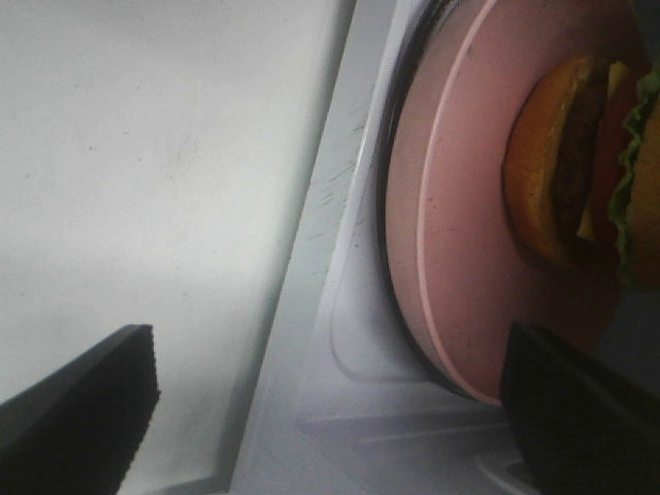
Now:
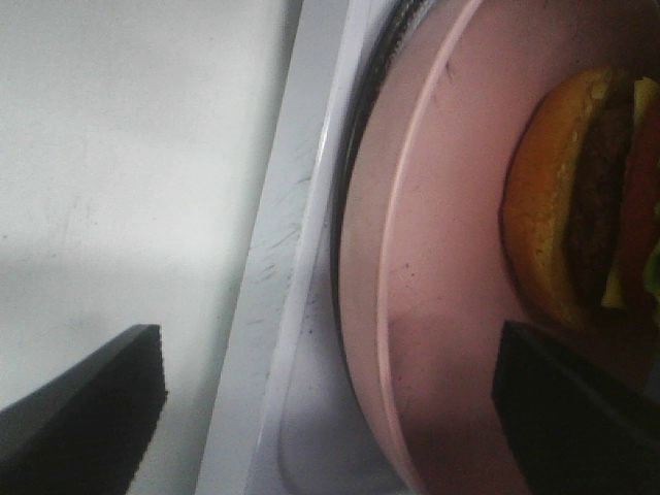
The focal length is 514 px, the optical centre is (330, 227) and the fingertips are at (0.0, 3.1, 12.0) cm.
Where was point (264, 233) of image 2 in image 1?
[323, 171]
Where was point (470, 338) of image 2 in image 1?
[477, 262]
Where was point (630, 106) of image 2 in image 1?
[605, 83]
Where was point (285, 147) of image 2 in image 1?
[341, 106]
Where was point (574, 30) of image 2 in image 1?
[567, 24]
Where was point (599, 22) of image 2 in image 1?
[586, 18]
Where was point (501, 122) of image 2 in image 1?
[508, 90]
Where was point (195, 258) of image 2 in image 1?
[268, 190]
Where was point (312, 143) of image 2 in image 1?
[365, 101]
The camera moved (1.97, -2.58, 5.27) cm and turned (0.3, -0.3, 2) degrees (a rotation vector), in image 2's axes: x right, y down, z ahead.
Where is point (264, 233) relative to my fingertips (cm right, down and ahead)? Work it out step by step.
Same point in image 1: (323, 171)
Lens distortion: small
Without the rotation = (323, 171) rotated by (-0.3, 0.3, -2) degrees = (324, 174)
Disparity in x = 324 - 264 = 60 px
Pixels from centre = 324 - 330 = -6 px
Depth = (focal length × move right - pixels from centre × move ahead) / disparity = (514 × 1.97 - (-6) × 5.27) / 60 = (1012.58 - (-31.62)) / 60 = 1044.2 / 60 = 17.4 cm
Right of the camera = (x - centre x) × depth / focal length = (264 - 330) × 17.4 / 514 = -2.2 cm
Down from the camera = (y - centre y) × depth / focal length = (233 - 227) × 17.4 / 514 = 0.2 cm
From the fingertips = (right, down, depth) - fingertips = (-2.2, 0.2, 17.4) - (0.0, 3.1, 12.0) = (-2.2, -2.9, 5.4) cm
Between the fingers? no
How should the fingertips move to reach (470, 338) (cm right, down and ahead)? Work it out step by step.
Same point in image 1: (477, 262)
Lens distortion: small
Without the rotation = (477, 262) rotated by (-0.3, 0.3, -2) degrees = (481, 260)
Disparity in y = 260 - 338 = -78 px
Pixels from centre = 260 - 227 = 33 px
Depth = (focal length × move down - pixels from centre × move ahead) / disparity = (514 × (-2.58) - 33 × 5.27) / (-78) = (-1326.12 - 173.91) / (-78) = -1500.03 / (-78) = 19.2 cm
Right of the camera = (x - centre x) × depth / focal length = (470 - 330) × 19.2 / 514 = 5.2 cm
Down from the camera = (y - centre y) × depth / focal length = (338 - 227) × 19.2 / 514 = 4.1 cm
From the fingertips = (right, down, depth) - fingertips = (5.2, 4.1, 19.2) - (0.0, 3.1, 12.0) = (5.2, 1.0, 7.2) cm
Between the fingers? no
